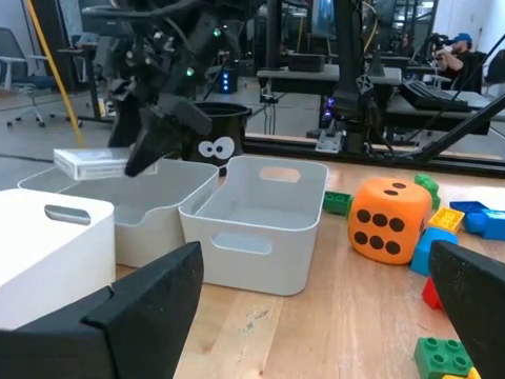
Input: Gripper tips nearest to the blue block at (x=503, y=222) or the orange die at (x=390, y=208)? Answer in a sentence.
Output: Go with the orange die.
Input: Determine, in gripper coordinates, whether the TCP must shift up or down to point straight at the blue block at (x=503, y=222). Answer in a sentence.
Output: It's down.
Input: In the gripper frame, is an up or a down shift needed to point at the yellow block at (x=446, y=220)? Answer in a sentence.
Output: You'd move down.
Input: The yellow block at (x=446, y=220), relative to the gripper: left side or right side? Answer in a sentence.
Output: Pretty sure it's right.
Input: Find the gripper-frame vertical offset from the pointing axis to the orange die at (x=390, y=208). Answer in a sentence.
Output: You'd move 8.9 cm down.
